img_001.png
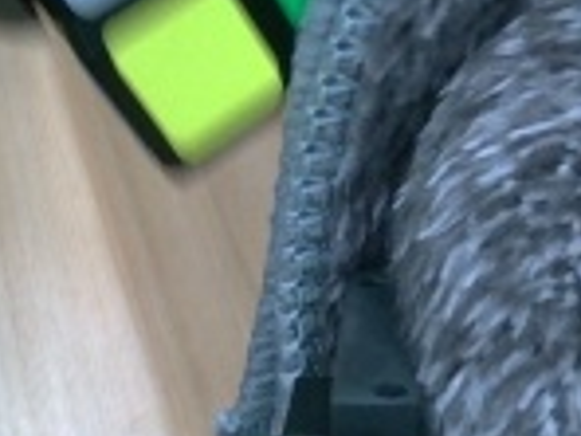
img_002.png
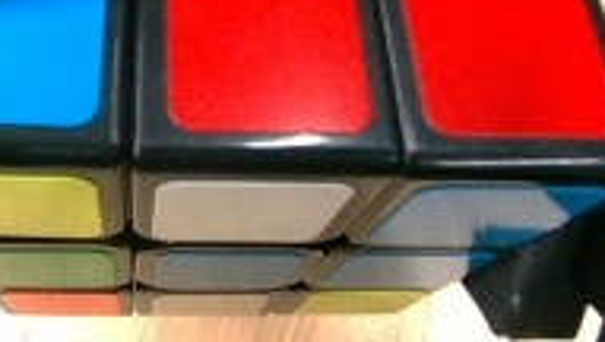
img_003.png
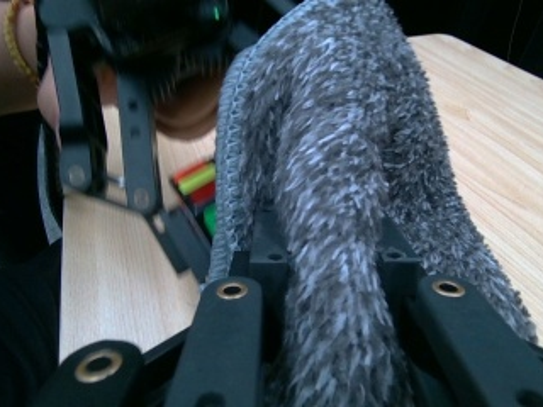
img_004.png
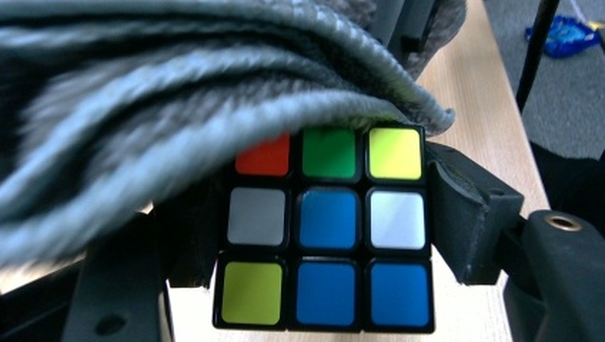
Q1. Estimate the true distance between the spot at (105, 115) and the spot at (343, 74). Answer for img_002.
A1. approximately 2.2 centimetres

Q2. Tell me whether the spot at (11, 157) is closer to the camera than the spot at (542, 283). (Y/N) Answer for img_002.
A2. Y

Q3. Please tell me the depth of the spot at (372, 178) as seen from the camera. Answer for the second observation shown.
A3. approximately 6.5 centimetres

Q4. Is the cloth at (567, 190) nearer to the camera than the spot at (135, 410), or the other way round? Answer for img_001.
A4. the cloth at (567, 190)

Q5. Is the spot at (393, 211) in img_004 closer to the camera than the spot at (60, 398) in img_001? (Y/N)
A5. Y

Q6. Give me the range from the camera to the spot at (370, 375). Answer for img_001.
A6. approximately 7.6 centimetres

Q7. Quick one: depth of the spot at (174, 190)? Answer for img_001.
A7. approximately 22.9 centimetres

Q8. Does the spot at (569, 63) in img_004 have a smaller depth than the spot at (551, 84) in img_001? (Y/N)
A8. N

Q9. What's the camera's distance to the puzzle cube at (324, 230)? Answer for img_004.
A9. approximately 8.2 centimetres

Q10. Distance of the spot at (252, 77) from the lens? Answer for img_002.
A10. approximately 6.3 centimetres

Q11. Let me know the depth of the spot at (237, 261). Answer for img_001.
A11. approximately 20.9 centimetres

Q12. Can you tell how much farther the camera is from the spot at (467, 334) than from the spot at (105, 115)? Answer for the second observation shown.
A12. approximately 10.4 centimetres

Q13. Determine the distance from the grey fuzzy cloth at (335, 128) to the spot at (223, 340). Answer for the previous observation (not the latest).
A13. approximately 5.5 centimetres

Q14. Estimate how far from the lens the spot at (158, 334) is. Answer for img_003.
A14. approximately 21.9 centimetres

